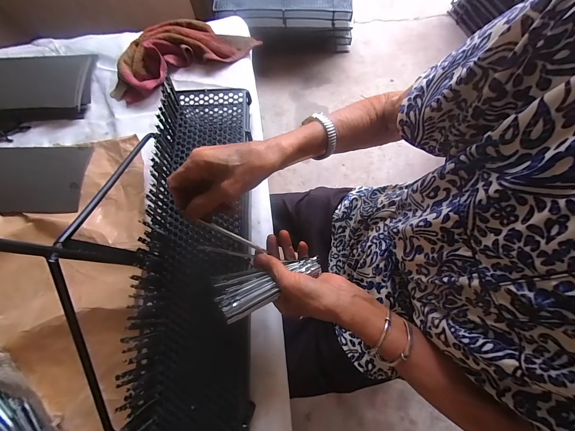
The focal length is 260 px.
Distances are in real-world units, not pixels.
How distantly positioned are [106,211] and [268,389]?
0.432 metres

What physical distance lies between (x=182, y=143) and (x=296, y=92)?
42.94 inches

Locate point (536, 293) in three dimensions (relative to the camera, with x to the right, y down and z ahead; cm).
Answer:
(17.3, 5.4, 17.8)

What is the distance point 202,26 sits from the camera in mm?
611

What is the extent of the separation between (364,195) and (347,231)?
0.081 metres

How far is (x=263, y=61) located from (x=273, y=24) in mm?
182

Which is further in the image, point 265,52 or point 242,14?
point 265,52

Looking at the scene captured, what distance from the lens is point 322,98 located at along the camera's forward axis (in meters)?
1.349

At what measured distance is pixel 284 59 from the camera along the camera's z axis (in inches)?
55.61

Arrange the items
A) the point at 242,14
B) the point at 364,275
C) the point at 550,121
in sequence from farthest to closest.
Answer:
the point at 242,14 > the point at 364,275 > the point at 550,121

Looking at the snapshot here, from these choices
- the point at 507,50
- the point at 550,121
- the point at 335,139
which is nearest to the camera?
the point at 550,121

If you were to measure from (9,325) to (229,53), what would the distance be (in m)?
0.674

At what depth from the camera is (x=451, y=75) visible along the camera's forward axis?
0.249 meters

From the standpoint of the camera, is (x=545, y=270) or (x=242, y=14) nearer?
(x=545, y=270)

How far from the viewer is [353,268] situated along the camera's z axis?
0.466 meters

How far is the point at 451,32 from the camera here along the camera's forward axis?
4.861ft

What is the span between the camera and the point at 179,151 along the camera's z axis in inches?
17.08

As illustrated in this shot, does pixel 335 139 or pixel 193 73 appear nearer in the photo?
pixel 335 139

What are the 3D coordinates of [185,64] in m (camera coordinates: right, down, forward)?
(-0.235, -0.349, 0.593)

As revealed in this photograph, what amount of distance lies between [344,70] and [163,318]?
149.1cm

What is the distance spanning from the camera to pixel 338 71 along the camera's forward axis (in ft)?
4.643

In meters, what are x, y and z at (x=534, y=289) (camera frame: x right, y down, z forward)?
(0.173, 0.052, 0.180)

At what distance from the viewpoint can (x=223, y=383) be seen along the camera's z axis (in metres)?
0.424
